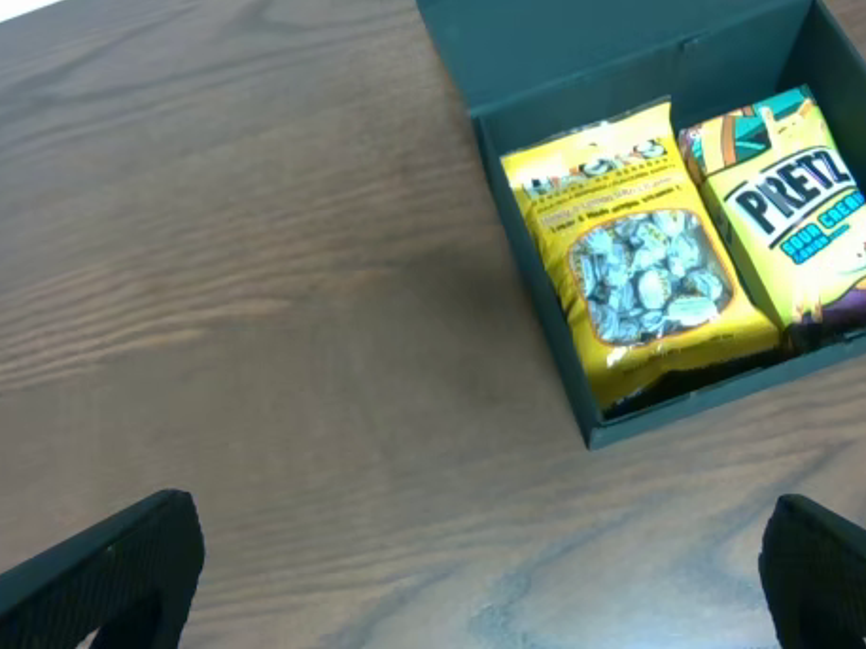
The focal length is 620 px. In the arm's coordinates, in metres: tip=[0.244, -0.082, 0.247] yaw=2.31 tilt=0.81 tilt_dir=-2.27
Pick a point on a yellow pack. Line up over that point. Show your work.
Yellow pack: pixel (662, 315)
Where the gripper would land: (537, 531)
Gap right in the image ~ 0.071 m
Gap up in the image ~ 0.112 m
Image right, in the arm's axes = (cos(yaw), sin(yaw)) = (cos(2.31), sin(2.31)) = (-0.674, 0.739)
Image up, in the arm's axes = (-sin(yaw), cos(yaw)) = (-0.739, -0.674)
Move = gap right * image right + gap up * image up = 0.071 * (-0.674, 0.739) + 0.112 * (-0.739, -0.674) = (-0.131, -0.023) m
Goal = tip + move = (0.244, -0.082) + (-0.131, -0.023) = (0.113, -0.105) m
Length of the move = sqrt((-0.131)**2 + (-0.023)**2) = 0.133 m
Lined up before moving (within 0.02 m)? 0.133 >= 0.02, so no
